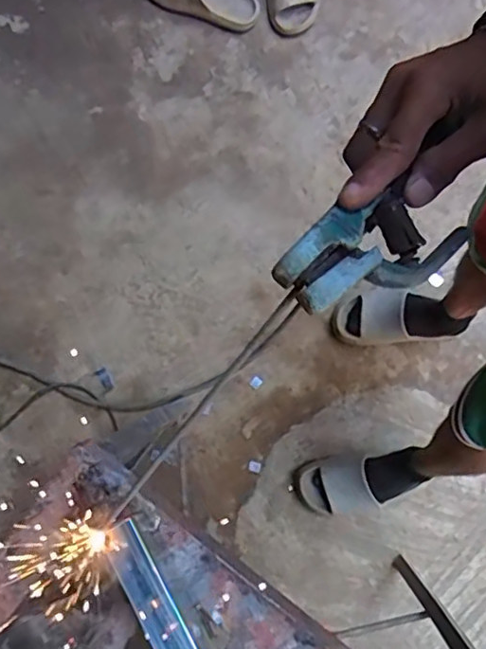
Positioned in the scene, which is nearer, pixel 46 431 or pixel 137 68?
pixel 46 431

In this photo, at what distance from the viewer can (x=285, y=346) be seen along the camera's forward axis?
133.3 cm

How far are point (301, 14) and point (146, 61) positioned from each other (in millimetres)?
404

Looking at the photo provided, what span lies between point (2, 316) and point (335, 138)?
2.877 feet

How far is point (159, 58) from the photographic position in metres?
1.486

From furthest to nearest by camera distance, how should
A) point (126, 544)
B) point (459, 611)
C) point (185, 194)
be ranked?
point (185, 194), point (459, 611), point (126, 544)

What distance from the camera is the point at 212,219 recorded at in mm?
1393

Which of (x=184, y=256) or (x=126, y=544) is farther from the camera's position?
(x=184, y=256)

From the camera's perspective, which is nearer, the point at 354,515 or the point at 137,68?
the point at 354,515

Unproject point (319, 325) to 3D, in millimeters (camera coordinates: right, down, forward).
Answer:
(168, 1, 1334)

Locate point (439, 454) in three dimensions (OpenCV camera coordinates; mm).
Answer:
(323, 213, 1023)

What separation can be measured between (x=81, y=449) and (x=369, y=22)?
1.409m

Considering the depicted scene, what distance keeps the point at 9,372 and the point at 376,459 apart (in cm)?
80.2

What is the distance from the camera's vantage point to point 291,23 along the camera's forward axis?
146.5 centimetres

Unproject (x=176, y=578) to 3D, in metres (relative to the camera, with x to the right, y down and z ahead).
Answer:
(-0.049, 0.187, 0.455)

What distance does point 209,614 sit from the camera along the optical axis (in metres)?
0.452

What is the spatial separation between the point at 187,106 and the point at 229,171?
20.9cm

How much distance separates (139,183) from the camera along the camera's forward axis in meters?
1.426

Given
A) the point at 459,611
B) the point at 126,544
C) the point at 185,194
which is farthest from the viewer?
the point at 185,194

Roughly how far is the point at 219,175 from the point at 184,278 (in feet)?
0.855

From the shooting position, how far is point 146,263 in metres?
1.387

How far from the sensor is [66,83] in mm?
1443

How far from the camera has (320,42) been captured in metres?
1.492
